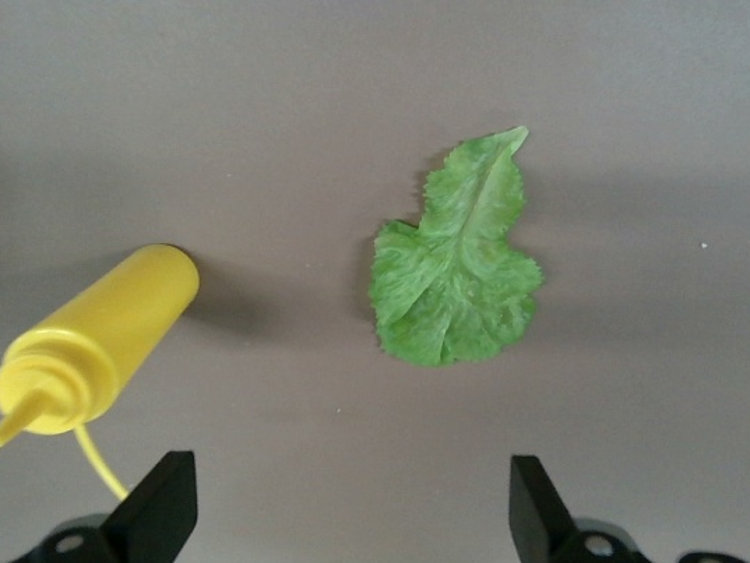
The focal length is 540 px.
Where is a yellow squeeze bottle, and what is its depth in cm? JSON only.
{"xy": [64, 372], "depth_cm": 21.8}
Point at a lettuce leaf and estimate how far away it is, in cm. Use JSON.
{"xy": [450, 292], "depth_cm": 36.2}
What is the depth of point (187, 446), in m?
0.406
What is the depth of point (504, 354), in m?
0.392
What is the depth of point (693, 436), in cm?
42.4
